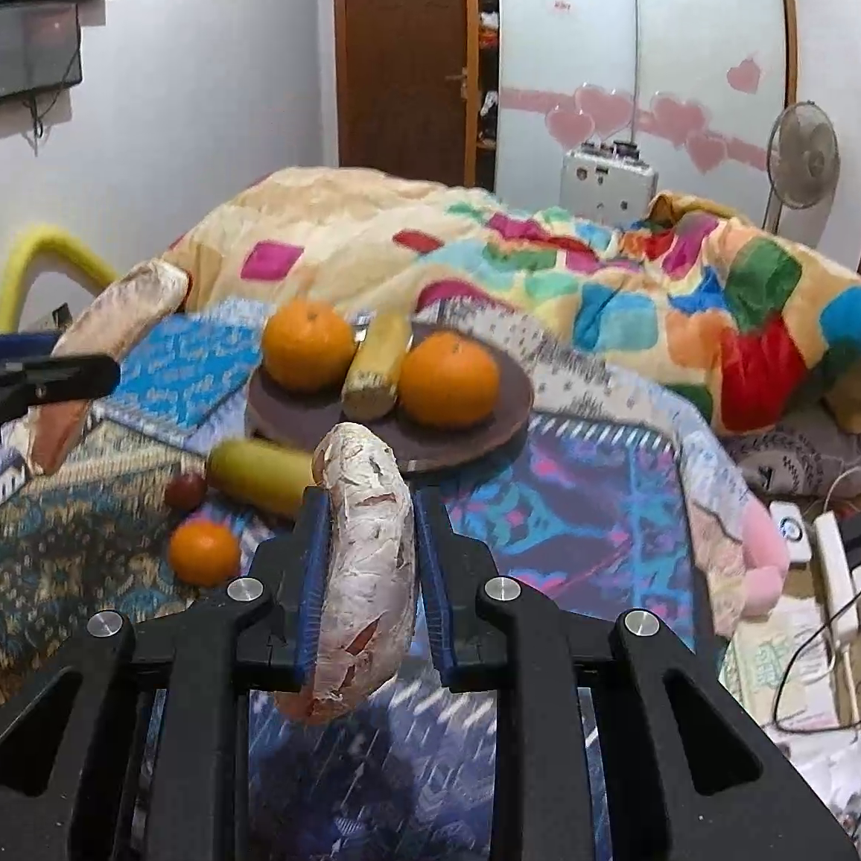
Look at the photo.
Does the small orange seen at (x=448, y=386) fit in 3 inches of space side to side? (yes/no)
Yes.

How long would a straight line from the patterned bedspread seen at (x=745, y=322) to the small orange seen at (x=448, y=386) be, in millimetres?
Close to 546 millimetres.

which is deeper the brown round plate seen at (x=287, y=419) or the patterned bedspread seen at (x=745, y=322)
Looks like the patterned bedspread.

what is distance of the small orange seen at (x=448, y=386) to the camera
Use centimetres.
I'd estimate 26.1 centimetres.

